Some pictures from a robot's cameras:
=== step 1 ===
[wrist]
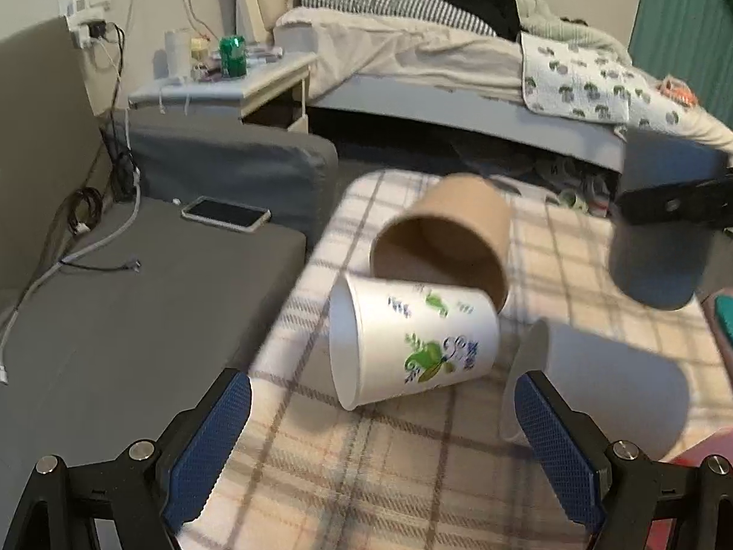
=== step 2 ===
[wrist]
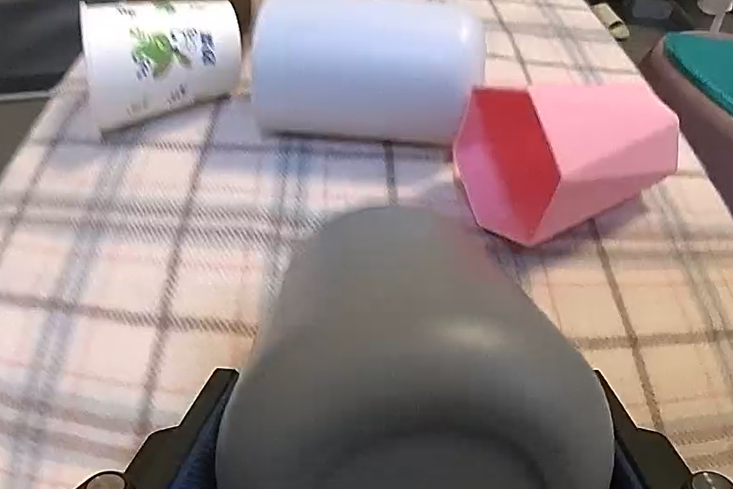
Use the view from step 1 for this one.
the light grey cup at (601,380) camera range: 0.149 meters
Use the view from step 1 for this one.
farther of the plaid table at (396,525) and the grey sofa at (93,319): The grey sofa
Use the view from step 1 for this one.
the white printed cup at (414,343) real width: 0.058 meters
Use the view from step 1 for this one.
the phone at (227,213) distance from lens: 0.638 meters
